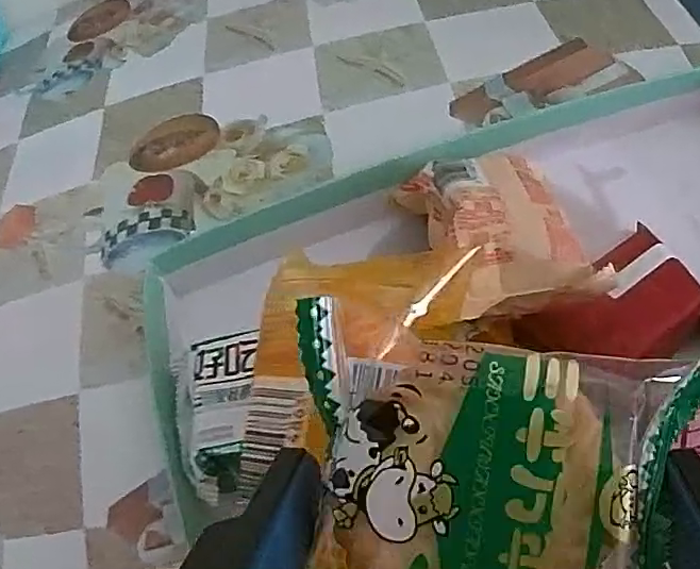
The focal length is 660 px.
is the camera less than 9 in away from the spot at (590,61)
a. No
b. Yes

a.

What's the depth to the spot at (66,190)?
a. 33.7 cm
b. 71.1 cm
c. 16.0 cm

a.

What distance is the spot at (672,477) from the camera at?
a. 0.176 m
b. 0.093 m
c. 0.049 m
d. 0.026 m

b.

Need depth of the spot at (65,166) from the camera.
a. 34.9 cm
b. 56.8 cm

a.

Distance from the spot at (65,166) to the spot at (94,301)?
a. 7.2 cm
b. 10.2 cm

b.

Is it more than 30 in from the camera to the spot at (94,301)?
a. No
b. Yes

a.

